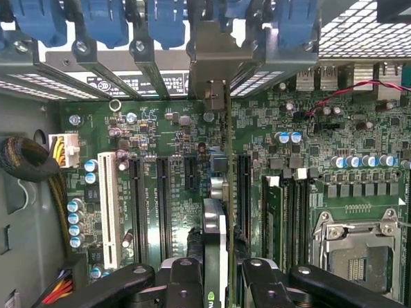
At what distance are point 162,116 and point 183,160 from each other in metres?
0.037

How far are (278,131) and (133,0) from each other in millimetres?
152

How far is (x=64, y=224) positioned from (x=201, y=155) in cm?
11.5

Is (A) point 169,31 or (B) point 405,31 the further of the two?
(B) point 405,31

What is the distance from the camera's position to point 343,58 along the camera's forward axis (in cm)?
17.7

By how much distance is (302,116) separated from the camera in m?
0.207

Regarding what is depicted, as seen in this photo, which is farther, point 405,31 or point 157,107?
point 157,107

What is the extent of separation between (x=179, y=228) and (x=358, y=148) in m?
0.157

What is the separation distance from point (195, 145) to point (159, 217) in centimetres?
6.3

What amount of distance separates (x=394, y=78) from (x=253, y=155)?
11.0cm

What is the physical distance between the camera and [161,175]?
0.209 meters

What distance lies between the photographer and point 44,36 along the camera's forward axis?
0.281 feet

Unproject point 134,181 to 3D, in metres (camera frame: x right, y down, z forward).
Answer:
(-0.054, 0.021, 0.207)

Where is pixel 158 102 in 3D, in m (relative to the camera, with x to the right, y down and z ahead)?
(-0.035, -0.039, 0.205)

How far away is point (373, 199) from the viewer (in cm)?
22.2

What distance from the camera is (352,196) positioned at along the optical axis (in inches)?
8.62

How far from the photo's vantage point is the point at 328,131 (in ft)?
0.707

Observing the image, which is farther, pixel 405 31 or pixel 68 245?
pixel 68 245

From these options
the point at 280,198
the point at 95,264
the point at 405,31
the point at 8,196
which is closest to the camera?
the point at 405,31

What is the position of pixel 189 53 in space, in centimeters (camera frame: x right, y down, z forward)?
(-0.6, -3.7, 10.0)

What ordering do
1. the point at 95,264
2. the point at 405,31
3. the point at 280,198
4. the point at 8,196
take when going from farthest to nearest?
the point at 95,264 → the point at 280,198 → the point at 8,196 → the point at 405,31

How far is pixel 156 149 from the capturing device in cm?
20.7

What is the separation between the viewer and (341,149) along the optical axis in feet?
0.713
